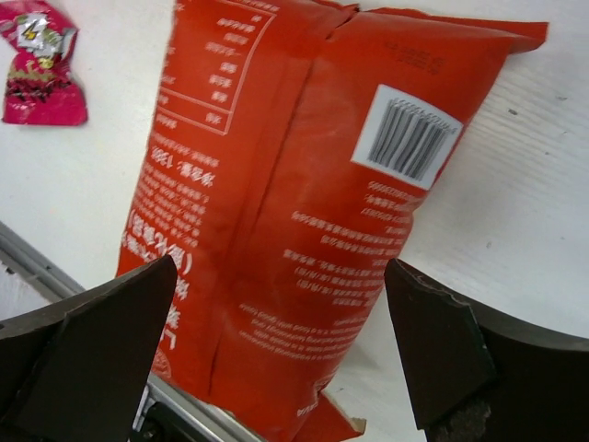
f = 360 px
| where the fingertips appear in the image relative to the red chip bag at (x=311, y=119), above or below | below |
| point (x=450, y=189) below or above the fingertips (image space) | above |
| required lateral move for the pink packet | left |
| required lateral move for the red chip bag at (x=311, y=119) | right |
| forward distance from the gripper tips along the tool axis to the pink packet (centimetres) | 19.2 |
